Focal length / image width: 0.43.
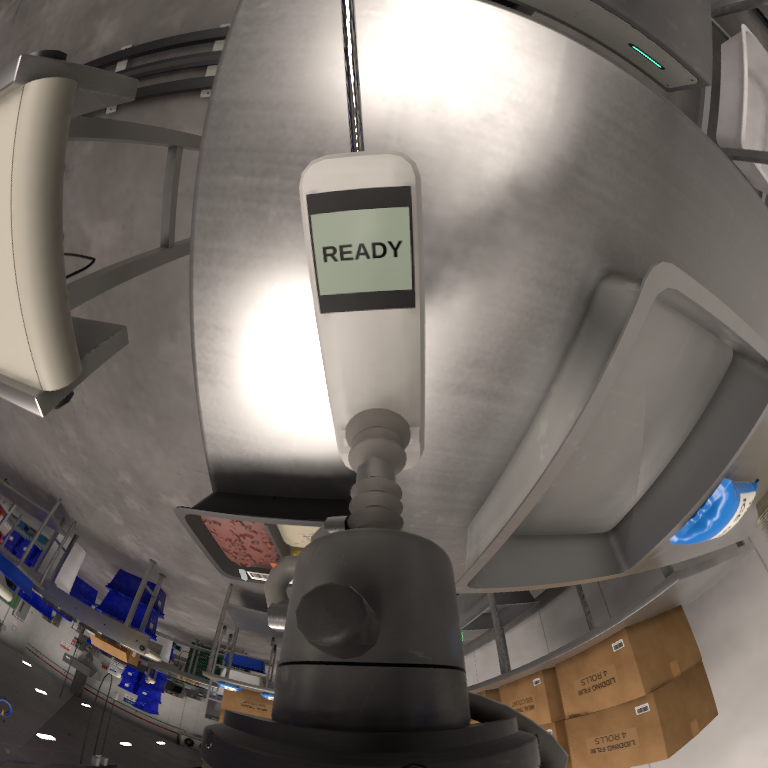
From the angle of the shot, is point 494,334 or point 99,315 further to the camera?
point 99,315

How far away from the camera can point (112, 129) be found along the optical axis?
1.121 feet

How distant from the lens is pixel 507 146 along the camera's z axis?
0.487ft

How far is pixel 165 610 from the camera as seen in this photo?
3.26 metres

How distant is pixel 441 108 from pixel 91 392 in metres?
1.99

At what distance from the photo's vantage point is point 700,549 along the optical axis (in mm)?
476

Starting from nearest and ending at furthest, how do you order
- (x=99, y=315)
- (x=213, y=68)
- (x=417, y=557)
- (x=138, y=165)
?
(x=417, y=557) → (x=213, y=68) → (x=138, y=165) → (x=99, y=315)

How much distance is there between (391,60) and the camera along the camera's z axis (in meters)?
0.12

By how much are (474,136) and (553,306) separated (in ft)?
0.40

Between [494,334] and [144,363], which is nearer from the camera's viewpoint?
[494,334]

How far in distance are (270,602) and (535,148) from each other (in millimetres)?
241

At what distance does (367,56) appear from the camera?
0.397 ft

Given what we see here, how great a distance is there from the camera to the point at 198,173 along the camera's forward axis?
15.4cm

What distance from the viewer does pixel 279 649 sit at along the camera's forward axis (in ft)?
12.09

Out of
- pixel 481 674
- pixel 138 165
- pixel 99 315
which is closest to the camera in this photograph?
pixel 138 165

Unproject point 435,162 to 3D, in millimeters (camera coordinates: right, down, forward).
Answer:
(29, -124, 157)

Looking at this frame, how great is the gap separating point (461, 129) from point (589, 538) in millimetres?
455

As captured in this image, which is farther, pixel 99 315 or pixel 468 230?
pixel 99 315

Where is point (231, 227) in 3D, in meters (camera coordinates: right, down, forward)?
(-0.094, -0.096, 0.174)

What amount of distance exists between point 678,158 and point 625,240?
0.294 ft

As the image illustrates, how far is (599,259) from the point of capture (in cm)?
18.1

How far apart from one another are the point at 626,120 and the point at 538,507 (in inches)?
13.92

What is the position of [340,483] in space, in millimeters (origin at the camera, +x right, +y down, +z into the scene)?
(-39, 89, 287)
